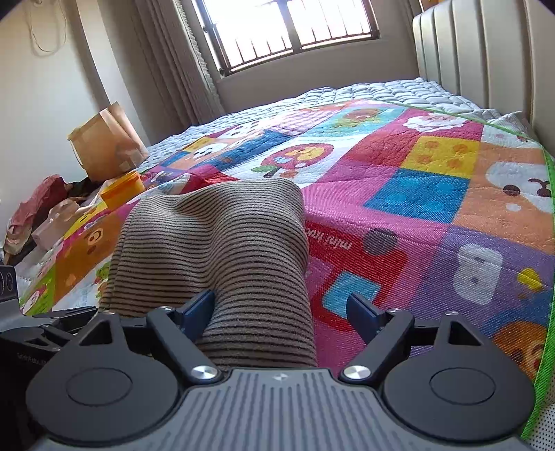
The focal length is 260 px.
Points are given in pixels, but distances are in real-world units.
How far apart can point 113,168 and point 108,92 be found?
989 mm

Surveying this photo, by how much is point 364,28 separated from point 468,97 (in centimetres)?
161.6

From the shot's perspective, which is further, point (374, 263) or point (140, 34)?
point (140, 34)

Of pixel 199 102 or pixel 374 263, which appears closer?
pixel 374 263

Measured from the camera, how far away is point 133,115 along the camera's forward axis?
1.766 m

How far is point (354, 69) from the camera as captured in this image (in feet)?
5.640

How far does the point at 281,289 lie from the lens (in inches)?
4.94

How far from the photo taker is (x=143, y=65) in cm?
187.2

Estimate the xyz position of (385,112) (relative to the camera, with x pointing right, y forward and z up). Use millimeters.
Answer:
(243, 514, 257)

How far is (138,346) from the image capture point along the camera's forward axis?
0.245ft

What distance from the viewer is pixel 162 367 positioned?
54 millimetres

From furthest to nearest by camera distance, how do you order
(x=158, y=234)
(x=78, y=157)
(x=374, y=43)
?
(x=374, y=43)
(x=78, y=157)
(x=158, y=234)

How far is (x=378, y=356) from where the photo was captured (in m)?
0.061

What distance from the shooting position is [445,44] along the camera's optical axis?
1.795ft

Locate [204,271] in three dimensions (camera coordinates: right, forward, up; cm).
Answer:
(-4.5, 15.3, -2.8)

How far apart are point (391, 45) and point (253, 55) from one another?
117.6 cm

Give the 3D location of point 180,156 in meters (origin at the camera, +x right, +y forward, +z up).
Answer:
(-0.323, 0.803, 0.232)

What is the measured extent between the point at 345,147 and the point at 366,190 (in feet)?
0.470

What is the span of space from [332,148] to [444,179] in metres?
0.210

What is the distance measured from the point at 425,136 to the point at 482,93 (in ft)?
1.132

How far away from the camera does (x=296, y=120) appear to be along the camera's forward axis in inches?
25.86

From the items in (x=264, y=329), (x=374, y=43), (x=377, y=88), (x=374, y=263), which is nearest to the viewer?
(x=264, y=329)

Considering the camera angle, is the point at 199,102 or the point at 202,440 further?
the point at 199,102
